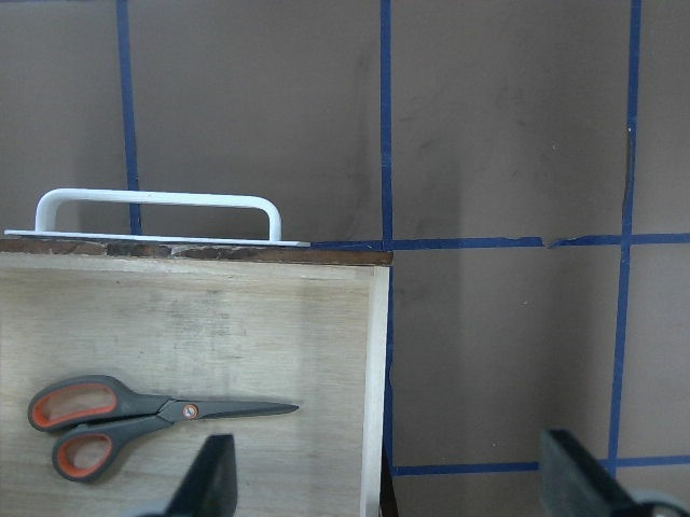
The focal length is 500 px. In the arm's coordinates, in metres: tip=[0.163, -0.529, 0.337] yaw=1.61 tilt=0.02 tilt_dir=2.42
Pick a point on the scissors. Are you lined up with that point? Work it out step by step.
Scissors: pixel (121, 414)
Going straight down, the gripper lands at: (360, 312)
Gap right in the picture ≈ -0.181 m
Gap up in the picture ≈ -0.071 m
Picture right, in the arm's axes = (cos(yaw), sin(yaw)) = (cos(1.61), sin(1.61)) = (-0.039, 0.999)
Picture up, in the arm's axes = (-sin(yaw), cos(yaw)) = (-0.999, -0.039)
Move = gap right * picture right + gap up * picture up = -0.181 * (-0.039, 0.999) + (-0.071) * (-0.999, -0.039) = (0.078, -0.178) m
Target = tip + move = (0.163, -0.529) + (0.078, -0.178) = (0.241, -0.707) m
Length of the move = sqrt(0.078^2 + (-0.178)^2) = 0.194 m
Lined up (within 0.02 m)? 0.194 >= 0.02, so no
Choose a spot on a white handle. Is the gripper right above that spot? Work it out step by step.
White handle: pixel (46, 210)
Going straight down, the gripper lands at: (360, 312)
Gap right in the picture ≈ -0.213 m
Gap up in the picture ≈ 0.081 m
Picture right, in the arm's axes = (cos(yaw), sin(yaw)) = (cos(1.61), sin(1.61)) = (-0.039, 0.999)
Picture up, in the arm's axes = (-sin(yaw), cos(yaw)) = (-0.999, -0.039)
Move = gap right * picture right + gap up * picture up = -0.213 * (-0.039, 0.999) + 0.081 * (-0.999, -0.039) = (-0.073, -0.216) m
Target = tip + move = (0.163, -0.529) + (-0.073, -0.216) = (0.090, -0.745) m
Length of the move = sqrt((-0.073)^2 + (-0.216)^2) = 0.228 m
Lined up (within 0.02 m)? 0.228 >= 0.02, so no
